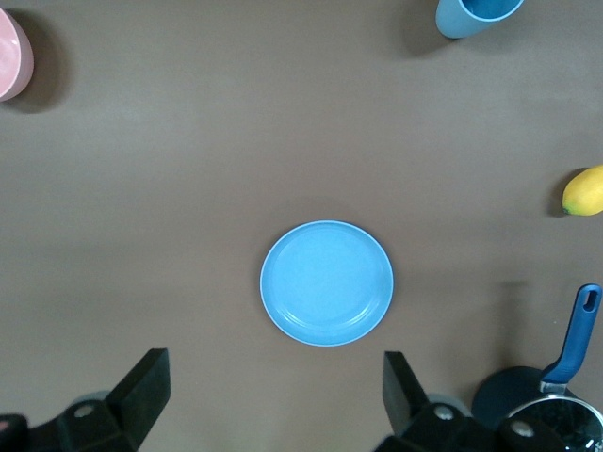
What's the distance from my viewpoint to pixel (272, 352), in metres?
It's about 0.592 metres away.

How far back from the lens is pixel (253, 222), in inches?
Somewhere near 21.6 inches.

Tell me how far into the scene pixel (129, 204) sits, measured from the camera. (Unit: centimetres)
Looks like 54.5 centimetres.

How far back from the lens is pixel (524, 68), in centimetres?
The depth is 49.9 centimetres.

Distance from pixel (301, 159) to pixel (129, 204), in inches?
Roughly 10.5 inches.

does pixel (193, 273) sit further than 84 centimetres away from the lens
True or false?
false

